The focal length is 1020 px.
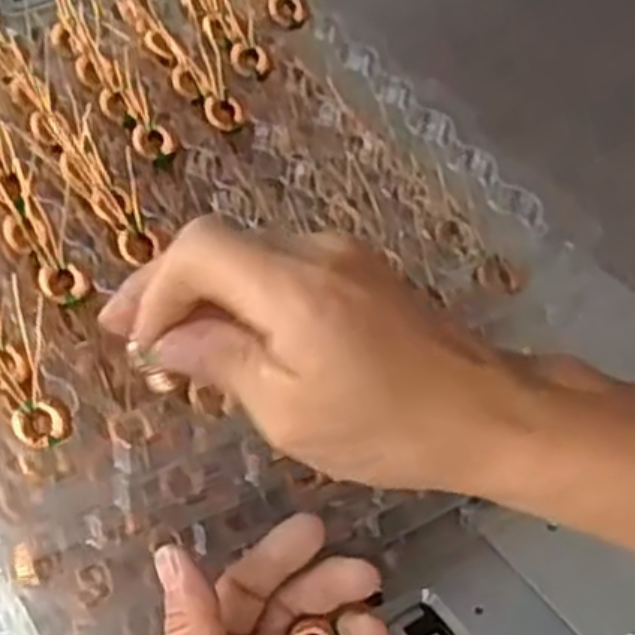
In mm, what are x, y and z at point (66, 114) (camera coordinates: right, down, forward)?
(-120, -97, 484)

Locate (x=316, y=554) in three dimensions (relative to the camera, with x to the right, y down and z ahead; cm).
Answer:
(0.0, 9.3, 39.7)

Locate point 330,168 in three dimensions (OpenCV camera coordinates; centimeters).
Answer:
(0.6, -7.1, 49.7)

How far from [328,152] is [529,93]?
6.092ft

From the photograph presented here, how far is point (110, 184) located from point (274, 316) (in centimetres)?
18.0

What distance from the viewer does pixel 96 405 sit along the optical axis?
1.294 feet

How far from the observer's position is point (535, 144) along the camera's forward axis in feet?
7.233

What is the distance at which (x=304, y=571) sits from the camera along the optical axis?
400 millimetres

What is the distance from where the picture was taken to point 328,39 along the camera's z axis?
552 mm

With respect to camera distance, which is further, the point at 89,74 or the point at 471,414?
the point at 89,74

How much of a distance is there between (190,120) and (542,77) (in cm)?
187.2

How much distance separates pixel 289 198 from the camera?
18.96 inches

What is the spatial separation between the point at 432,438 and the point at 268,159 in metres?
0.215

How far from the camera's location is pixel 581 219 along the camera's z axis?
72.98 inches

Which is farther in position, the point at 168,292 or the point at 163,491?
the point at 163,491

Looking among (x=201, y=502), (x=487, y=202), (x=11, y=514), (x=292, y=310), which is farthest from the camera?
(x=487, y=202)

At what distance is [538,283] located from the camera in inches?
18.47

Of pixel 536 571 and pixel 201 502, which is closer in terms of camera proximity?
pixel 201 502

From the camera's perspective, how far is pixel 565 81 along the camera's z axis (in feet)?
7.225

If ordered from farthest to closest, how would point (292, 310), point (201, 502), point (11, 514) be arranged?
point (201, 502) > point (11, 514) > point (292, 310)

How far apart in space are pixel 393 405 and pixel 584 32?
205.7 centimetres

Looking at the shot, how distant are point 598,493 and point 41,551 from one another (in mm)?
214

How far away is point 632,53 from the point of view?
83.41 inches
